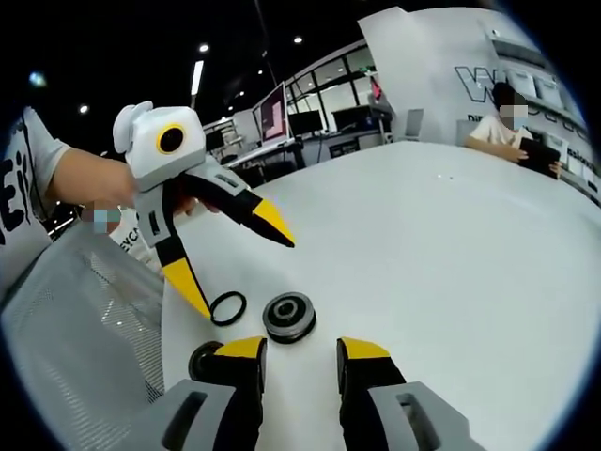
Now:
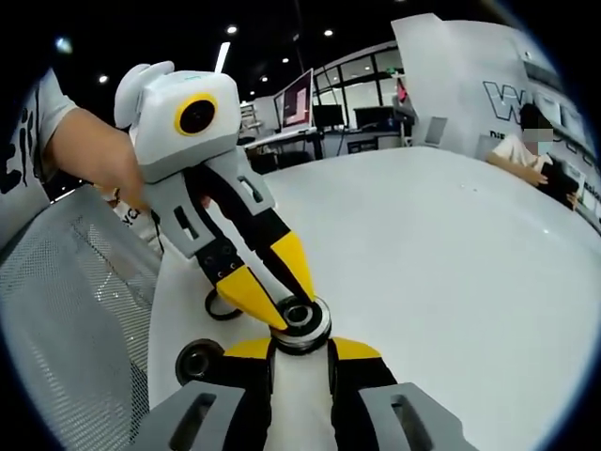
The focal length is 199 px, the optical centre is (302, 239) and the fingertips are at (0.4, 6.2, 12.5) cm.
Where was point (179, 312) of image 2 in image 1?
[187, 324]
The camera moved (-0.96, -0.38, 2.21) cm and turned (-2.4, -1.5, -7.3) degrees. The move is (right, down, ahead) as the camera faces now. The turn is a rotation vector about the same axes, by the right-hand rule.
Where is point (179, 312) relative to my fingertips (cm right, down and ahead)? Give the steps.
In image 1: (187, 324)
Lens distortion: large, but it mostly cancels out here
Without the rotation = (187, 324) rotated by (2.4, 1.5, 7.3) degrees = (187, 299)
Disparity in y = 299 - 312 = -13 px
Pixels from centre = 299 - 239 = 60 px
Depth = (focal length × move down - pixels from centre × move ahead) / disparity = (199 × (-0.38) - 60 × 2.21) / (-13) = (-75.62 - 132.6) / (-13) = -208.22 / (-13) = 16.0 cm
Right of the camera ≈ -12.1 cm
Down from the camera ≈ 7.2 cm
Offset = (right, down, depth) - fingertips = (-12.1, 7.2, 16.0) - (0.4, 6.2, 12.5) = (-12.5, 1.0, 3.5) cm
Would the fingertips close on that exact spot? no
